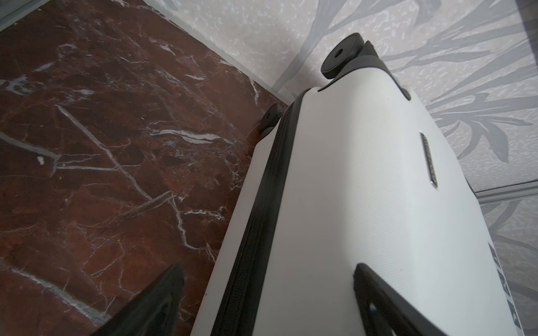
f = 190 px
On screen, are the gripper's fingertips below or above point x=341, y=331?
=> above
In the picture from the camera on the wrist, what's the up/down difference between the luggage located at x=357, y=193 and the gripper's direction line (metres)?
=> up by 0.022 meters
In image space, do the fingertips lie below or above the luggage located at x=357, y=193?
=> below
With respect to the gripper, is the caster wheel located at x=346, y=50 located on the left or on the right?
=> right
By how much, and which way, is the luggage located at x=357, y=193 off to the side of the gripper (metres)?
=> right by 0.056 meters
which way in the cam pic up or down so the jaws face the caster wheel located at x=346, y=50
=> up
